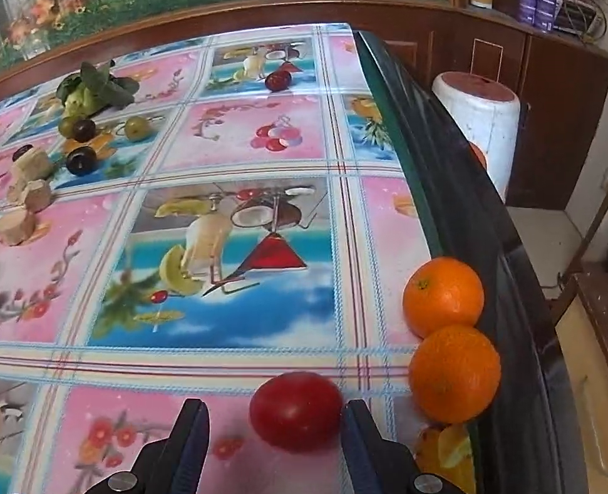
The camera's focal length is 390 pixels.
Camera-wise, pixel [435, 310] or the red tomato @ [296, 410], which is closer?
the red tomato @ [296, 410]
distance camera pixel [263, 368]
15.3 cm
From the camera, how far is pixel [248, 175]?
25.6 cm
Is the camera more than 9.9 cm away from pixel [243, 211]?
yes
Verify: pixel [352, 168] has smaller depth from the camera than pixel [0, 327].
no
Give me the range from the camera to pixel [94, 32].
105.8 cm
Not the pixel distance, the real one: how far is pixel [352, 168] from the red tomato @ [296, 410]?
17.8 cm
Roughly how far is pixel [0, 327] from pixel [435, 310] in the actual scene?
23.5 cm
